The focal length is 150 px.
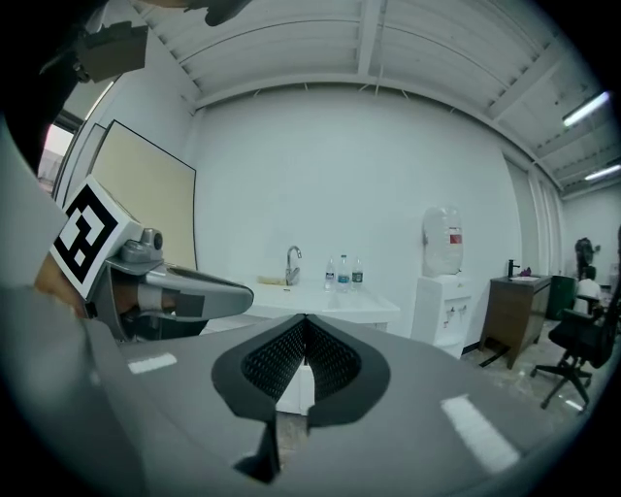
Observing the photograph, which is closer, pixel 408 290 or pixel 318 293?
pixel 318 293

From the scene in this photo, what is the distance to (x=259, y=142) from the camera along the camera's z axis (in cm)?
111.5

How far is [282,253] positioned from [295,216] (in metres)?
0.28

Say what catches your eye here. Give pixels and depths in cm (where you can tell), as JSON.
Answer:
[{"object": "vanity", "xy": [334, 303], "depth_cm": 58.8}, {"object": "water dispenser", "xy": [441, 290]}, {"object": "brown cabinet", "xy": [514, 315]}]

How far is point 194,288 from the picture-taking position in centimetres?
9.6

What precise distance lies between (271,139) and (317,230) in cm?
92.8

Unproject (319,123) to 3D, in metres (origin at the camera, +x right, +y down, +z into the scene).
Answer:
(0.080, -1.083, 1.078)

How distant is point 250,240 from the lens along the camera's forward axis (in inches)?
41.79

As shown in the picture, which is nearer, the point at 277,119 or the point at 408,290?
the point at 408,290

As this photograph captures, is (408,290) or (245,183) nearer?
(408,290)

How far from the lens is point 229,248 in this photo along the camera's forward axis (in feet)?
3.52

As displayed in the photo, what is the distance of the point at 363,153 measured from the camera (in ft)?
3.38

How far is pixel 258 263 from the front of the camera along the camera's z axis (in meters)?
1.04

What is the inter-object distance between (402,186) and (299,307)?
1.12m

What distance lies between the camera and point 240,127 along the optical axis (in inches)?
45.37

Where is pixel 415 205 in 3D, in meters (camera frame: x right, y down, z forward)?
(0.810, -0.313, 0.970)

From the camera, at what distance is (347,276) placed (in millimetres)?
837

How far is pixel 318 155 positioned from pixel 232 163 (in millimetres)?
770
